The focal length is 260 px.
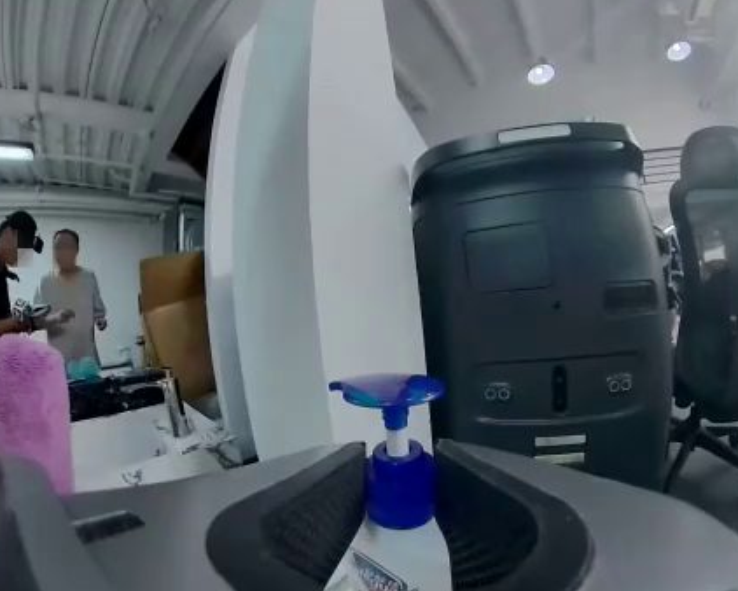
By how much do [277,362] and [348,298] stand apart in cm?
12.9

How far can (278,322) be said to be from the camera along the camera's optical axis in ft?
1.08

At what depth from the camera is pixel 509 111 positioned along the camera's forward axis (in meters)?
4.14

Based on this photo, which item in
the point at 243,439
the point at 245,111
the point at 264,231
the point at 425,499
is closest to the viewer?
the point at 425,499

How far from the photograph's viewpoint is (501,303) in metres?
0.44

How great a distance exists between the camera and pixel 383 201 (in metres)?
0.41

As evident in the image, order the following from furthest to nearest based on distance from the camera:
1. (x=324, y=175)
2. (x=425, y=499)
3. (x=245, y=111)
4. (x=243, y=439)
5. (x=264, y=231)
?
(x=243, y=439) → (x=245, y=111) → (x=264, y=231) → (x=324, y=175) → (x=425, y=499)

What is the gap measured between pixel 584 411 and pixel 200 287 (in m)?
1.50

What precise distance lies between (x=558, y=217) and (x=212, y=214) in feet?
4.16

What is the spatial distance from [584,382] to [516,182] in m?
0.39

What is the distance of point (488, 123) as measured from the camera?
168.01 inches

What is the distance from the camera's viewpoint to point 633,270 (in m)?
0.34

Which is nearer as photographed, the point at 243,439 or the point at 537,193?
the point at 537,193

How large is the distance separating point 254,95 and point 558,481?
593mm

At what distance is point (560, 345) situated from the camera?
392 millimetres

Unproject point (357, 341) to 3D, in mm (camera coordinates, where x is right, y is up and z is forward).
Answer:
(-15, -58, 331)

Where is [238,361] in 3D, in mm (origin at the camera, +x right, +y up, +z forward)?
(-578, -281, 1098)

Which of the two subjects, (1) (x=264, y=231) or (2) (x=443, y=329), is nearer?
(1) (x=264, y=231)

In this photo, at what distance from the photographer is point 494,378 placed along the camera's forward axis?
444mm

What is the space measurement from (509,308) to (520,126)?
1.071ft

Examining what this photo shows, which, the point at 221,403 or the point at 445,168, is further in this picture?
the point at 221,403

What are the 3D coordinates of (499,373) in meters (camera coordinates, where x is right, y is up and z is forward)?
(0.240, -0.144, 0.440)

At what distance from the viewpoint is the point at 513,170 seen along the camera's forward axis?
1.398ft
